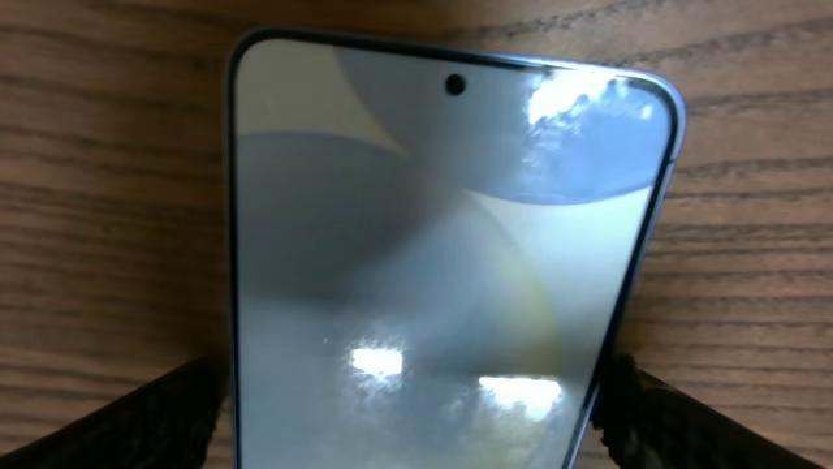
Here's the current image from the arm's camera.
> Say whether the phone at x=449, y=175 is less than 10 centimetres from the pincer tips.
yes
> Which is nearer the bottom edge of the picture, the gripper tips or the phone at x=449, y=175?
the gripper tips
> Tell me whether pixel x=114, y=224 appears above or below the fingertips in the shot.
above
